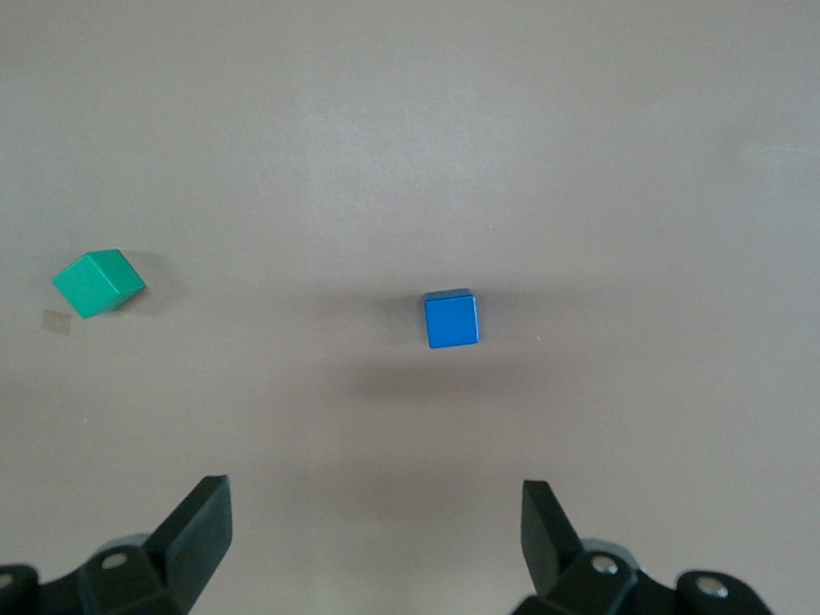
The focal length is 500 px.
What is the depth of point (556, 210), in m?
0.514
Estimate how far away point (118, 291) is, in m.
0.485
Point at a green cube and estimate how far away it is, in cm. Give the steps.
Position in the image: (100, 281)
Opposite edges: (71, 303), (128, 261)
Apparent size = √((128 - 71)² + (303 - 261)²) = 71 px
Actual size ≈ 6.7 cm
Distance = focal length · actual size / apparent size = 500 · 6.7 / 71 = 47.2 cm
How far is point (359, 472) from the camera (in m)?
0.571
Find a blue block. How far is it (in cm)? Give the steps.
Position in the image: (451, 310)
Opposite edges: (448, 291), (455, 344)
Apparent size = √((455 - 448)² + (344 - 291)²) = 53 px
Actual size ≈ 5.3 cm
Distance = focal length · actual size / apparent size = 500 · 5.3 / 53 = 50.0 cm
